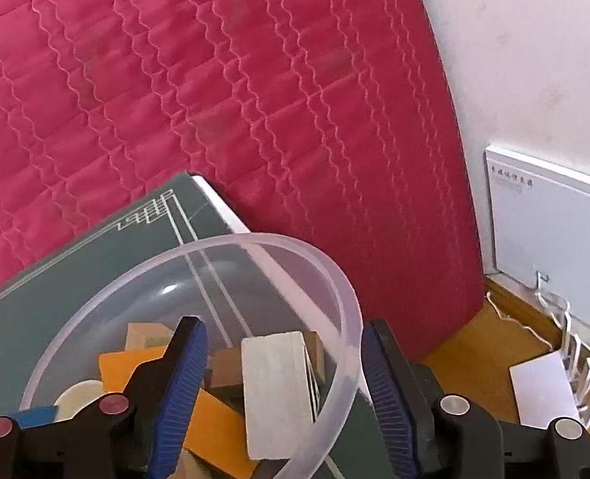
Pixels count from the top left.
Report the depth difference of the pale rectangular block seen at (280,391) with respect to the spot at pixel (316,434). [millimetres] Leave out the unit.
30
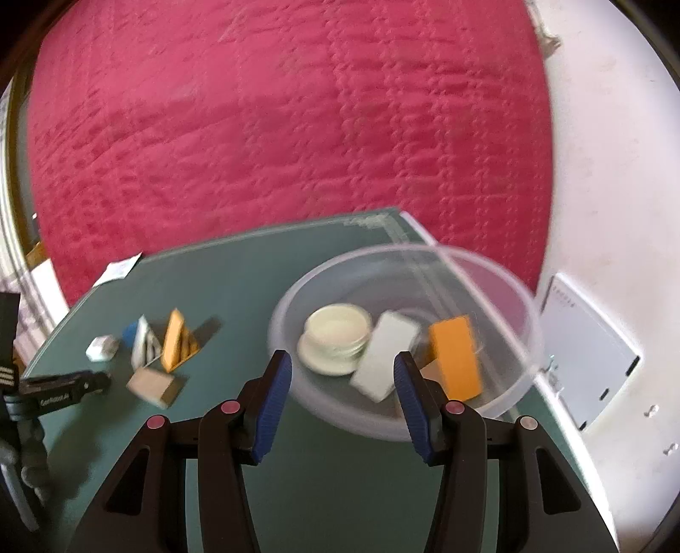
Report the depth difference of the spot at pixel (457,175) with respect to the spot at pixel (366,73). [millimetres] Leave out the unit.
119
